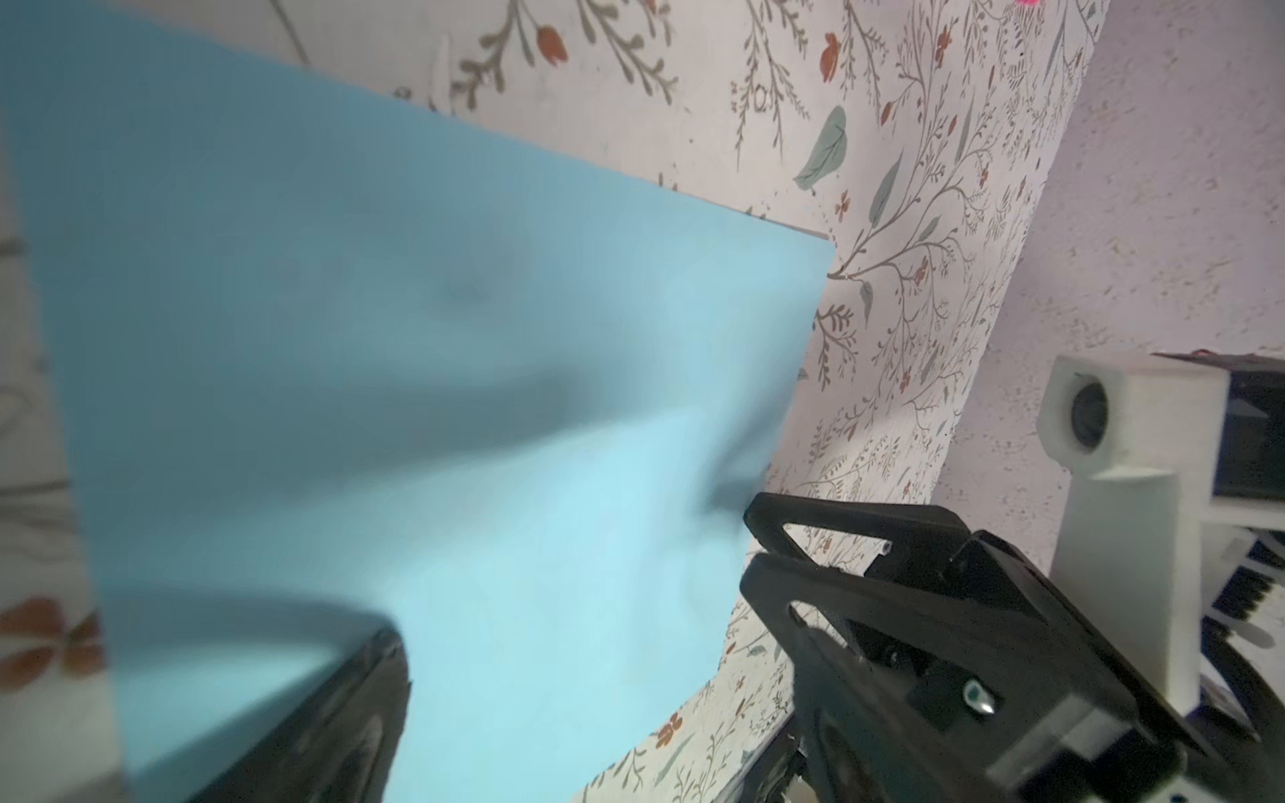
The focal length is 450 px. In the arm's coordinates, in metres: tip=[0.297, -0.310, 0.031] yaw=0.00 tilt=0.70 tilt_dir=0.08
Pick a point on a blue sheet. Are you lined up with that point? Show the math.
Blue sheet: pixel (425, 361)
Where the gripper would land if lowered straight down: (523, 571)
Error right in the image ≈ -0.016 m
Error up in the image ≈ 0.057 m
Image right, in the arm's axes = (cos(yaw), sin(yaw)) = (cos(0.00), sin(0.00)) = (1.000, 0.000)
Image up, in the arm's axes = (-sin(yaw), cos(yaw)) = (0.000, 1.000)
Move = error right · image right + error up · image up = -0.016 · (1.000, 0.000) + 0.057 · (0.000, 1.000) = (-0.016, 0.057) m
Target = tip + move = (0.297, -0.310) + (-0.016, 0.057) = (0.281, -0.253) m
Distance to move = √((-0.016)² + 0.057²) = 0.059 m
Lined up (within 0.02 m)? 0.059 ≥ 0.02, so no
